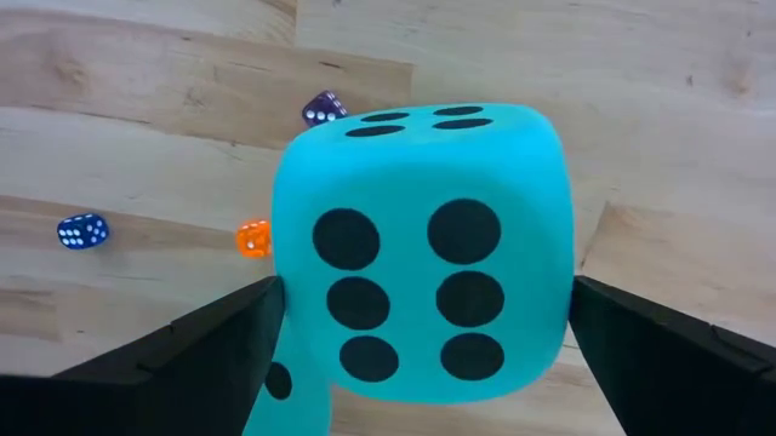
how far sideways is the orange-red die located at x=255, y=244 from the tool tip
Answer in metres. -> Left by 0.072 m.
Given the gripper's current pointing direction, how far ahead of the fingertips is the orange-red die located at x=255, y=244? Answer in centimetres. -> 6.8 cm.
